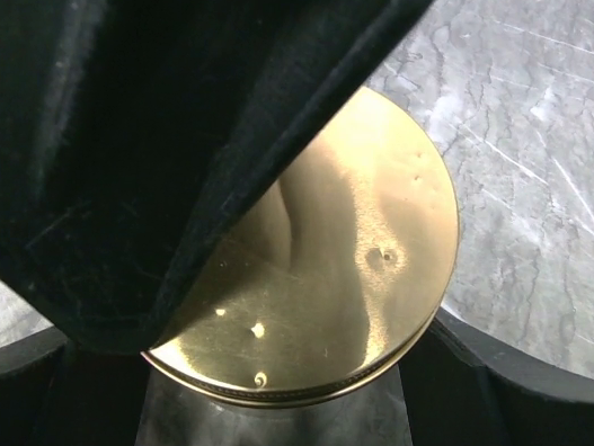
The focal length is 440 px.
Along the camera's viewing axis, the surface at column 458, row 393 is 8.5 centimetres out.
Judging by eye, the surface at column 185, row 322 is 8.2 centimetres from the camera.
The segment joining the surface at column 27, row 347 and the surface at column 417, row 148 has a length of 9.4 centimetres.
